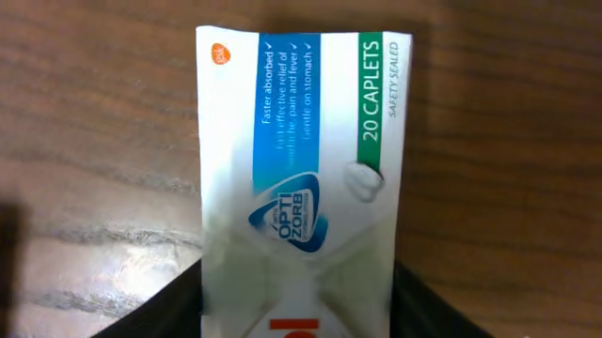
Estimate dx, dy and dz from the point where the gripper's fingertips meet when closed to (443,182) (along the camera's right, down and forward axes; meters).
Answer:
(0.047, -0.030, 0.003)

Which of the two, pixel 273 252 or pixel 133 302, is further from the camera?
pixel 133 302

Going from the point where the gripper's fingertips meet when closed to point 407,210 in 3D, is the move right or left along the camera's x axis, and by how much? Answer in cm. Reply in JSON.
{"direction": "right", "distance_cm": 3.6}

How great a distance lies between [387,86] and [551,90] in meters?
0.063

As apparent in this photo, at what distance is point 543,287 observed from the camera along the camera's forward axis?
99mm

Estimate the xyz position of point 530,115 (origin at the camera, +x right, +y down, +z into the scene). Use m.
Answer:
(0.073, -0.017, 0.095)

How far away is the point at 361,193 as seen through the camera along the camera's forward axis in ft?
0.236

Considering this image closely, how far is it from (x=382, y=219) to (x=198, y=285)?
0.047 m

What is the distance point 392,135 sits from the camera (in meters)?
0.072

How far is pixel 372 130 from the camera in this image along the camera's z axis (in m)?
0.072

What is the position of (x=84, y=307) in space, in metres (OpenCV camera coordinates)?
(-0.074, 0.048, 0.104)

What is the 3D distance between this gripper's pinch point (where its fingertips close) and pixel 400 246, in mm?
35

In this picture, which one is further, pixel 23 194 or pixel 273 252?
pixel 23 194

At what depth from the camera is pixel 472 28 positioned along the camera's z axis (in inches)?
3.68

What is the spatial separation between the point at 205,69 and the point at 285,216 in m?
0.039

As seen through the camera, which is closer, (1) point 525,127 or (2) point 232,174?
(2) point 232,174

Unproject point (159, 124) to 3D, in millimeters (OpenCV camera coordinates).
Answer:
(-45, -14, 98)

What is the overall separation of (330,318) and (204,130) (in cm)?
5.4

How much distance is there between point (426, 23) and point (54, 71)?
120mm

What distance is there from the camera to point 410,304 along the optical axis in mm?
69

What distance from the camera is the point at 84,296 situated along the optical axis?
104 mm

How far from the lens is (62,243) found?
102 mm

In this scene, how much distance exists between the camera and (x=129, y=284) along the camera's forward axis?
103 mm
